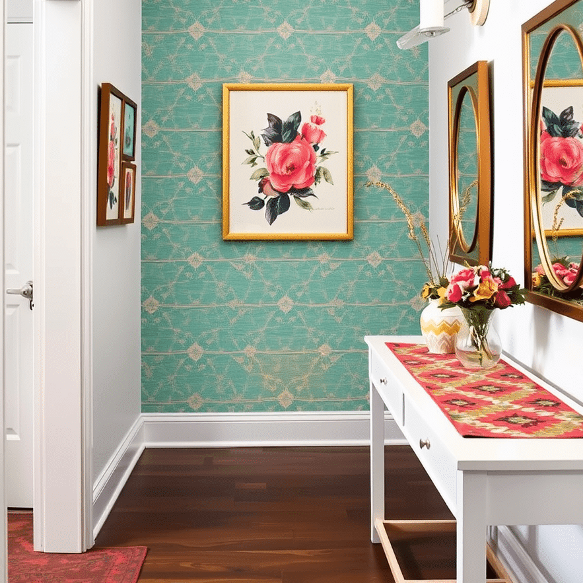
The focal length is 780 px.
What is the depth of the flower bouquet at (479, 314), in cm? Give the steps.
Opposite edges: (482, 265), (482, 368)
True span: about 31.1 cm
Span in the image = 368 - 265 = 103 px
Distance = focal length * true span / span in the image = 780 * 31.1 / 103 = 235.5 cm
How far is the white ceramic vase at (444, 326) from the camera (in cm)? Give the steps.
Opposite edges: (438, 300), (438, 353)
True span: about 18.4 cm
Span in the image = 353 - 300 = 53 px
Distance = focal length * true span / span in the image = 780 * 18.4 / 53 = 270.8 cm
